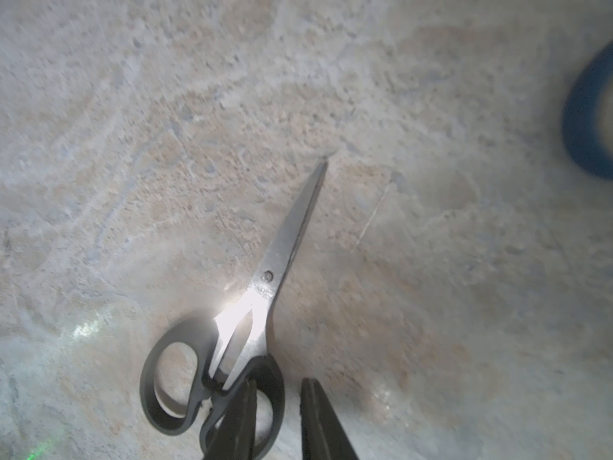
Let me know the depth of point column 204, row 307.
10.1 centimeters

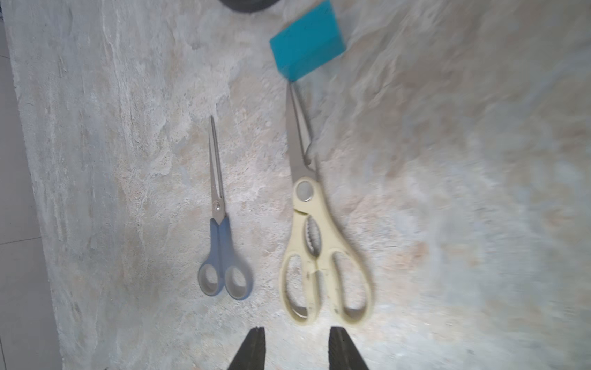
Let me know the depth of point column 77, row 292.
39.2 centimeters

